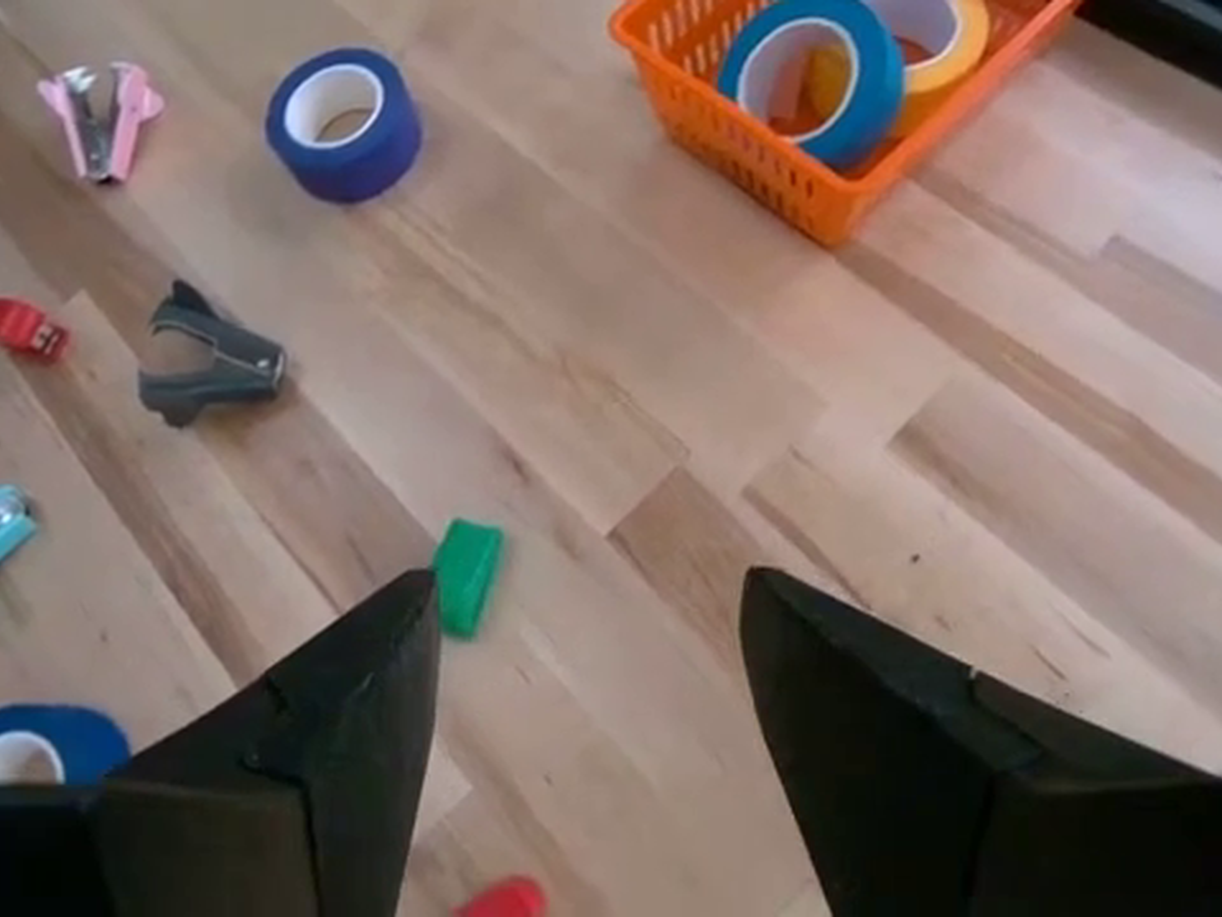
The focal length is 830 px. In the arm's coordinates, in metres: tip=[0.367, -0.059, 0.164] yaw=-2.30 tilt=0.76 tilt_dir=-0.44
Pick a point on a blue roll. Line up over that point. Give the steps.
Blue roll: pixel (831, 67)
Spot straight below the gripper: (695, 701)
Offset right in the image ≈ 0.064 m
Offset up in the image ≈ 0.210 m
Image right, in the arm's axes = (cos(yaw), sin(yaw)) = (cos(-2.30), sin(-2.30)) = (-0.666, -0.746)
Image up, in the arm's axes = (-sin(yaw), cos(yaw)) = (0.746, -0.666)
Move = offset right × image right + offset up × image up = 0.064 × (-0.666, -0.746) + 0.210 × (0.746, -0.666) = (0.114, -0.188) m
Target = tip + move = (0.367, -0.059) + (0.114, -0.188) = (0.481, -0.247) m
Distance to move = √(0.114² + (-0.188)²) = 0.220 m
Lined up before moving (within 0.02 m)? 0.220 ≥ 0.02, so no
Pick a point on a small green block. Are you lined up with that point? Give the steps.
Small green block: pixel (469, 571)
Spot straight below the gripper: (695, 701)
Offset right in the image ≈ -0.069 m
Offset up in the image ≈ 0.041 m
Image right, in the arm's axes = (cos(yaw), sin(yaw)) = (cos(-2.30), sin(-2.30)) = (-0.666, -0.746)
Image up, in the arm's axes = (-sin(yaw), cos(yaw)) = (0.746, -0.666)
Move = offset right × image right + offset up × image up = -0.069 × (-0.666, -0.746) + 0.041 × (0.746, -0.666) = (0.077, 0.024) m
Target = tip + move = (0.367, -0.059) + (0.077, 0.024) = (0.444, -0.035) m
Distance to move = √(0.077² + 0.024²) = 0.081 m
Lined up (within 0.02 m)? 0.081 ≥ 0.02, so no
